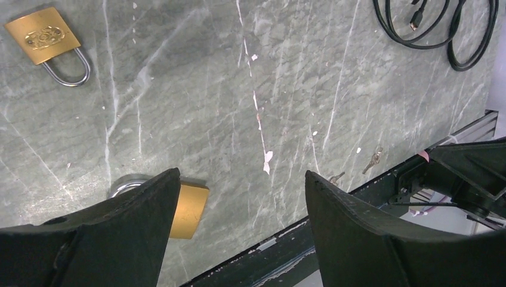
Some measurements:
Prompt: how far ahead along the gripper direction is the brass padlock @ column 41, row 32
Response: Approximately 0.107m

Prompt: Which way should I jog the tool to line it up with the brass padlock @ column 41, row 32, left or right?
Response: Left

